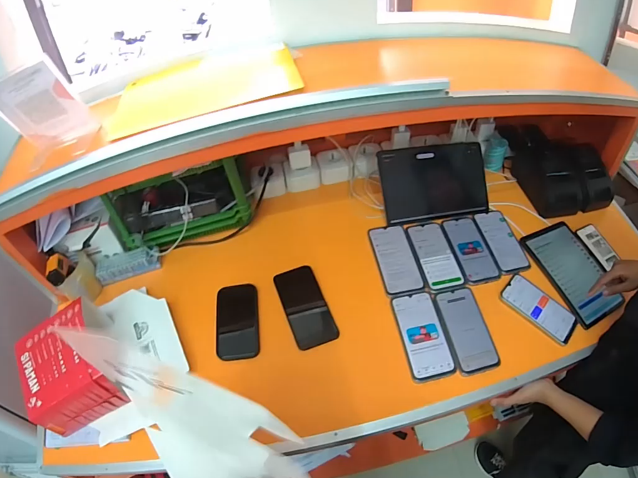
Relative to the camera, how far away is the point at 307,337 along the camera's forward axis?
657mm

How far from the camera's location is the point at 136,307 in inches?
27.26

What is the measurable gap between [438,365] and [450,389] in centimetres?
4.8

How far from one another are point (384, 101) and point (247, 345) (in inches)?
18.71

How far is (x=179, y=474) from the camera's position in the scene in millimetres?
373

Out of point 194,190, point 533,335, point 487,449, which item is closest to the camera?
point 533,335

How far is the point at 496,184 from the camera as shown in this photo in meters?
0.882

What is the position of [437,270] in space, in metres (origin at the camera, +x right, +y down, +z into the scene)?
(0.231, 0.060, 0.725)

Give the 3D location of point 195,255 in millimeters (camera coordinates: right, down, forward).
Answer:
(-261, 32, 787)

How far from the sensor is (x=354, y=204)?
0.859m

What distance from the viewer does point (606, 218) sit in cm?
79.6

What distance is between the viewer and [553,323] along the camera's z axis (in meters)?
0.620

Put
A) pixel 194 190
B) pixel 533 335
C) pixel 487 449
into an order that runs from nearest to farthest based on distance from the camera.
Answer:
pixel 533 335
pixel 194 190
pixel 487 449

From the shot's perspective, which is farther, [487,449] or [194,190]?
[487,449]

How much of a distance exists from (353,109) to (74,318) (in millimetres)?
584

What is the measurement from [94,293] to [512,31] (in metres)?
1.184

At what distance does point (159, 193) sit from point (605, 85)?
130.6 cm

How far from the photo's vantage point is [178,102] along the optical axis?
25.26 inches

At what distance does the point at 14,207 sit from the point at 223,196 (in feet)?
1.346

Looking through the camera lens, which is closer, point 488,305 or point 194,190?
point 488,305

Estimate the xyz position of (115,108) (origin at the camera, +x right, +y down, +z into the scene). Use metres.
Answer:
(-0.397, -0.268, 0.650)

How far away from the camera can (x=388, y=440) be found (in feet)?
3.535
